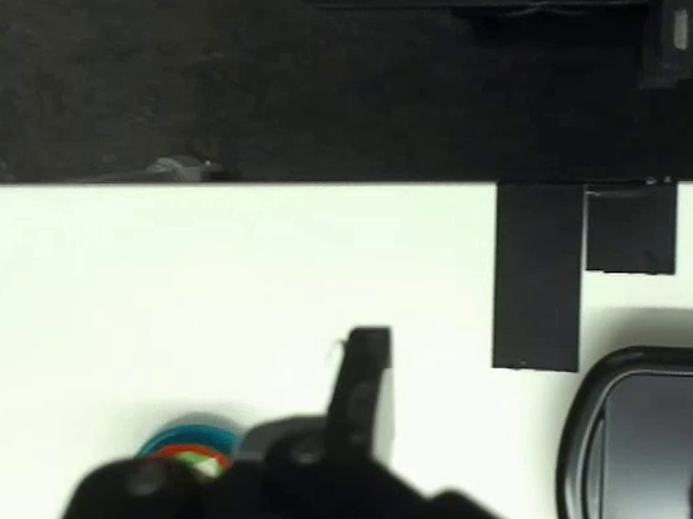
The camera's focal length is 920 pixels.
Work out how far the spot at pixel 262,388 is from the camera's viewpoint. 0.57 meters
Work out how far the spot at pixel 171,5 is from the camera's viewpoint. 1.50 meters
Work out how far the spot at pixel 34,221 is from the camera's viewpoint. 0.60 meters
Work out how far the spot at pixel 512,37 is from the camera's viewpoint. 1.35 meters
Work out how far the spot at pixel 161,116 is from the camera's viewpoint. 1.53 meters
